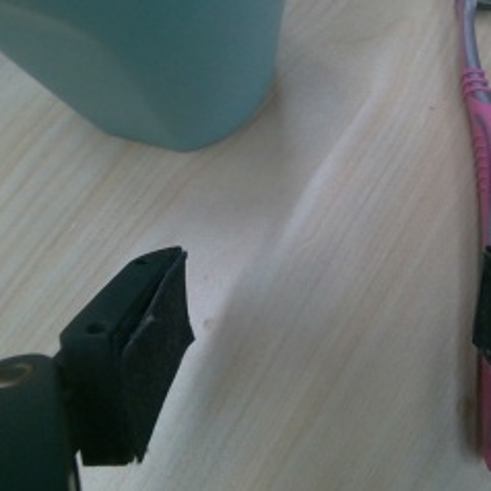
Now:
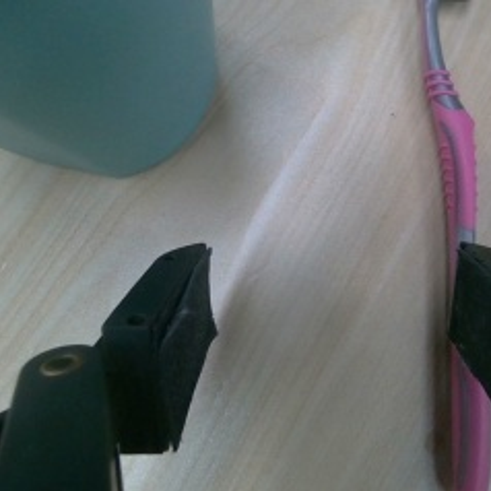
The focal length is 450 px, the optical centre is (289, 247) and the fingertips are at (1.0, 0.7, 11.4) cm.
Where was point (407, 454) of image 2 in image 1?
[439, 417]
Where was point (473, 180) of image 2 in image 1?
out of view
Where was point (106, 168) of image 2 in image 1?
[176, 138]
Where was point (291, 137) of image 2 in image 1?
[339, 123]
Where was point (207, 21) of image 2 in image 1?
[277, 6]
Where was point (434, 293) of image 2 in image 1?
[466, 269]
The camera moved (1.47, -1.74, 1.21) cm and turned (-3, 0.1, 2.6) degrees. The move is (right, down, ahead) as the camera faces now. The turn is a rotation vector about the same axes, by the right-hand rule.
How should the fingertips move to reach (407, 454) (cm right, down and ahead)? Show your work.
Same point in image 1: (439, 417)
Lens distortion: small
Without the rotation = (439, 417) rotated by (3, -0.1, -2.6) degrees = (442, 384)
Disparity in y = 384 - 454 = -70 px
Pixels from centre = 384 - 247 = 137 px
Depth = (focal length · move down - pixels from centre · move ahead) / disparity = (450 · (-1.74) - 137 · 1.21) / (-70) = (-783 - 165.77) / (-70) = -948.77 / (-70) = 13.6 cm
Right of the camera = (x - centre x) · depth / focal length = (407 - 289) · 13.6 / 450 = 3.6 cm
Down from the camera = (y - centre y) · depth / focal length = (454 - 247) · 13.6 / 450 = 6.3 cm
From the fingertips = (right, down, depth) - fingertips = (3.6, 6.3, 13.6) - (1.0, 0.7, 11.4) = (2.6, 5.6, 2.2) cm
Between the fingers? no
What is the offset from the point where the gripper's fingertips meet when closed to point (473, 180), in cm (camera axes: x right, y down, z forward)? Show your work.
Same point in image 1: out of view, so can't triangulate
Depth ≈ 13.5 cm
Right of the camera = (x - centre x) · depth / focal length = (473 - 289) · 13.5 / 450 = 5.5 cm
Down from the camera = (y - centre y) · depth / focal length = (180 - 247) · 13.5 / 450 = -2.0 cm
From the fingertips = (right, down, depth) - fingertips = (5.5, -2.0, 13.5) - (1.0, 0.7, 11.4) = (4.5, -2.7, 2.1) cm
Between the fingers? no
